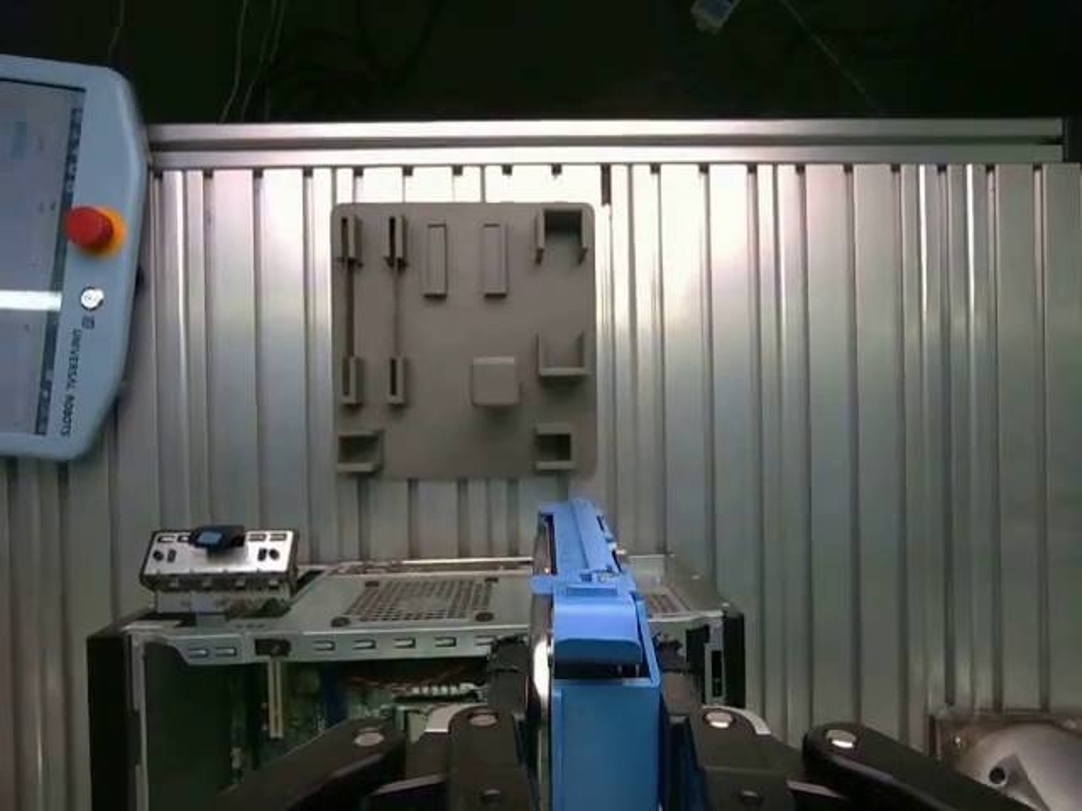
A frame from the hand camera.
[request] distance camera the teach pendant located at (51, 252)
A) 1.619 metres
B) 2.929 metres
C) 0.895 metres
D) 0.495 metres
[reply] D)
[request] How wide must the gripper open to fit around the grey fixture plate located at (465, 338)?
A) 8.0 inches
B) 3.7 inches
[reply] A)
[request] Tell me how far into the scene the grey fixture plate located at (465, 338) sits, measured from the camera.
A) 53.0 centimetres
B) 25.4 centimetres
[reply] A)
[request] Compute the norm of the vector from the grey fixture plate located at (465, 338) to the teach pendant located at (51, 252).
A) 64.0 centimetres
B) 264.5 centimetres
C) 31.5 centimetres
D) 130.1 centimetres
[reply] C)
